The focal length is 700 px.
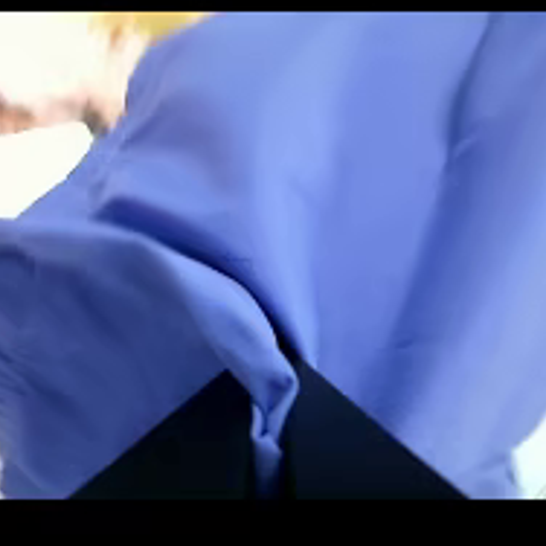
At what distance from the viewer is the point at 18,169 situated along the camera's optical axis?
464mm

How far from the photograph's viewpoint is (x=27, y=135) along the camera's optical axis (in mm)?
478

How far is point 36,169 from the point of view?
18.46 inches

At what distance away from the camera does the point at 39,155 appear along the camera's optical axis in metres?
0.475

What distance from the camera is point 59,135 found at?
0.489 metres

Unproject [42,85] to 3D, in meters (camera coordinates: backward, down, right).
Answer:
(-0.493, -0.134, -0.165)

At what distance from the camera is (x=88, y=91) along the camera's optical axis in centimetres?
51.1

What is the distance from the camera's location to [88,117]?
50.6 centimetres

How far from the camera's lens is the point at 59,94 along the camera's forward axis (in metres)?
0.499

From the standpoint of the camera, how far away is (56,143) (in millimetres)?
485
